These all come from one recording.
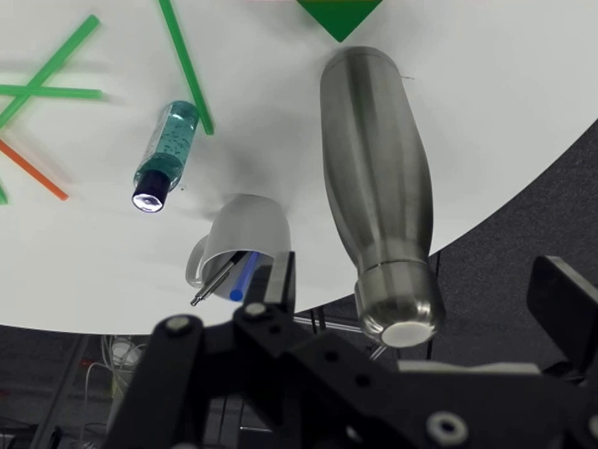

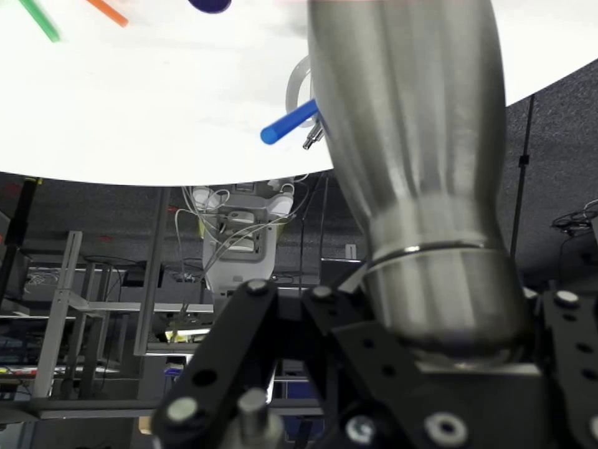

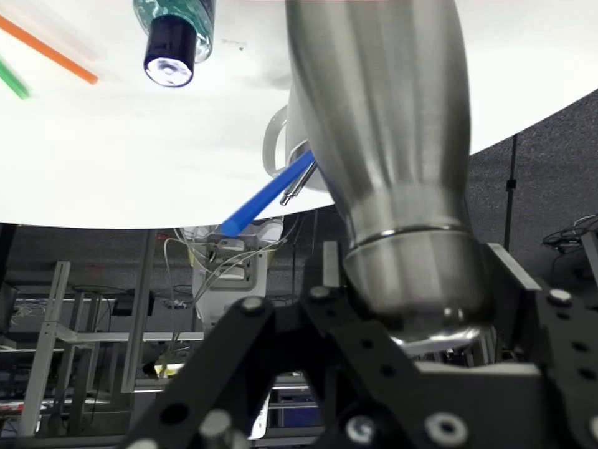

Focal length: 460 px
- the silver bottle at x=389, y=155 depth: 144 millimeters
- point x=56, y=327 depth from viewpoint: 4064 millimeters
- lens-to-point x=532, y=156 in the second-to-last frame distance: 2266 millimeters
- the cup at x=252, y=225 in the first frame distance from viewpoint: 484 millimeters
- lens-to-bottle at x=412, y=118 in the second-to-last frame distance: 121 millimeters
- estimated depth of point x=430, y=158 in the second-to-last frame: 120 millimeters
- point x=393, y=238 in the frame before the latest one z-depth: 123 millimeters
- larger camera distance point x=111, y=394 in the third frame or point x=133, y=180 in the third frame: point x=111, y=394 in the third frame
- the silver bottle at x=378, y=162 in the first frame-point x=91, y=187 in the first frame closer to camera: the silver bottle at x=378, y=162 in the first frame
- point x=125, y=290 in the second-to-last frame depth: 4976 millimeters
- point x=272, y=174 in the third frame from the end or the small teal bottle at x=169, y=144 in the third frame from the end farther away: point x=272, y=174 in the third frame from the end
